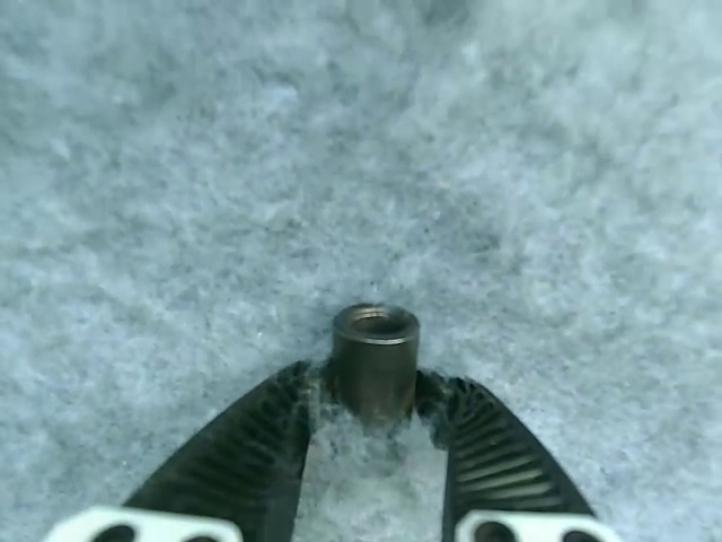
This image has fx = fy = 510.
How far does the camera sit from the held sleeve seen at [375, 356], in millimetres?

100 millimetres

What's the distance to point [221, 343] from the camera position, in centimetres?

11.2 centimetres

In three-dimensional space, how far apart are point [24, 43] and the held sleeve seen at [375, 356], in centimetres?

8.4 centimetres

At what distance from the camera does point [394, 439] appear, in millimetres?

122 millimetres

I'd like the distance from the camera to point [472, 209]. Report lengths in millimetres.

96 millimetres

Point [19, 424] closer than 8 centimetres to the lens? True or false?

false

